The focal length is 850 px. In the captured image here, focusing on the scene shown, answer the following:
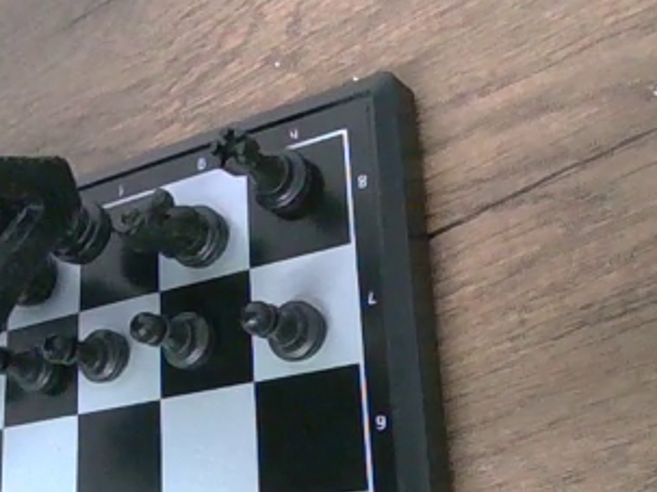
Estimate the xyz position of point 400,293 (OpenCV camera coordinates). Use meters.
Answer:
(0.018, 0.012, 0.210)

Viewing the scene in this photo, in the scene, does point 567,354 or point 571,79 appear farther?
point 571,79

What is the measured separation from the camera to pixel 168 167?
0.26 meters

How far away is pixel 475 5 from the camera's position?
242mm

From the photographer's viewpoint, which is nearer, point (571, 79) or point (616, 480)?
point (616, 480)

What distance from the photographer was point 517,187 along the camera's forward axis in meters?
0.22

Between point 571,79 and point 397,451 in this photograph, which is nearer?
point 397,451

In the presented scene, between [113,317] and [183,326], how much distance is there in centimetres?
3.5

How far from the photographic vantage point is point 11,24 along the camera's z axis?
351 mm

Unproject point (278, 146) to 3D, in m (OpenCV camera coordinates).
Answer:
(-0.014, -0.027, 0.242)

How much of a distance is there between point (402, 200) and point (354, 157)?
1.9cm

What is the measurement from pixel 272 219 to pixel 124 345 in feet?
0.19

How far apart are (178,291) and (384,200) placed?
0.221 ft

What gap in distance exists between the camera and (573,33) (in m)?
0.22

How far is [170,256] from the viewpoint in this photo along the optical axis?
0.788ft

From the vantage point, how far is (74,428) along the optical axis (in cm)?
25.1

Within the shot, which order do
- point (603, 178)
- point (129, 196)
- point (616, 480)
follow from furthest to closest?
point (129, 196), point (603, 178), point (616, 480)

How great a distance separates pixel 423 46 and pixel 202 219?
8.0 cm

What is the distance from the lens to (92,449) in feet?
0.81

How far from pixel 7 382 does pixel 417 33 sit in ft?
0.55

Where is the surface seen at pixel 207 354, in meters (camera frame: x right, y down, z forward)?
(-0.033, 0.030, 0.232)

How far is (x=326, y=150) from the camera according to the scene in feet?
0.76

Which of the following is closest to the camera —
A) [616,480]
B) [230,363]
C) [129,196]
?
[616,480]
